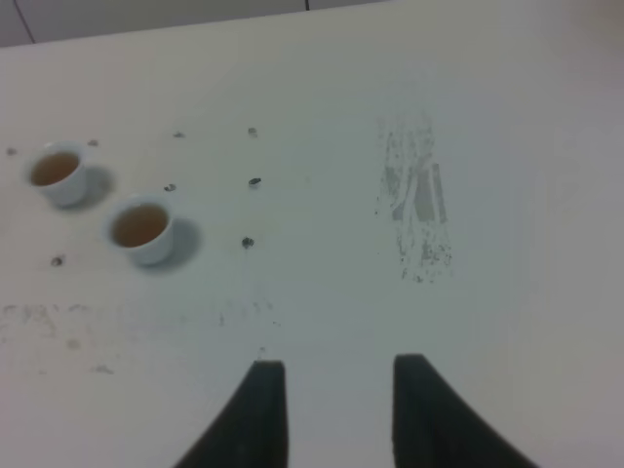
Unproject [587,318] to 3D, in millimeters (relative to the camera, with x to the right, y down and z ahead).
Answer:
(186, 54, 398)

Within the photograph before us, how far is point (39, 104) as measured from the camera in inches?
25.11

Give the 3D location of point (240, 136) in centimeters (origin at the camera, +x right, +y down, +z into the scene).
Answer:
(-6.7, -9.6, 56.2)

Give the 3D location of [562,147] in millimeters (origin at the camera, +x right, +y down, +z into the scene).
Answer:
(212, -76, 501)

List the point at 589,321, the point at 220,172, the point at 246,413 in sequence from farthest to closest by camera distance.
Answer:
1. the point at 220,172
2. the point at 589,321
3. the point at 246,413

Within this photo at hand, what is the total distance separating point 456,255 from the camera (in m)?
0.444

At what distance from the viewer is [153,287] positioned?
0.461m

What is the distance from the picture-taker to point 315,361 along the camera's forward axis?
403mm

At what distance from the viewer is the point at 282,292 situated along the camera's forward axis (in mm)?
442

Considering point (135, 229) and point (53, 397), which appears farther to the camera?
point (135, 229)

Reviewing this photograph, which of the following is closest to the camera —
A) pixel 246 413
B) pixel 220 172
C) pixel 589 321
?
pixel 246 413

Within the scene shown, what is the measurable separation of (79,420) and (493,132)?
403mm

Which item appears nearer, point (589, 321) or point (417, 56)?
point (589, 321)

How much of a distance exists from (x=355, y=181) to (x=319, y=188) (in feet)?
0.104

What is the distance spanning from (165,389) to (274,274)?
115 mm

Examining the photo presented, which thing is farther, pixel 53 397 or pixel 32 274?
pixel 32 274

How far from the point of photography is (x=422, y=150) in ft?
1.703

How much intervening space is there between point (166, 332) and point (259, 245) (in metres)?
0.100

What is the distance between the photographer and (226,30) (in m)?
0.687

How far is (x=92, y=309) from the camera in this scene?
1.492ft

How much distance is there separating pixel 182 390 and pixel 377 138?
0.913ft

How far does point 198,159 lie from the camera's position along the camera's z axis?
21.64 inches

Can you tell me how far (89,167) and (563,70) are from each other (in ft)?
1.508
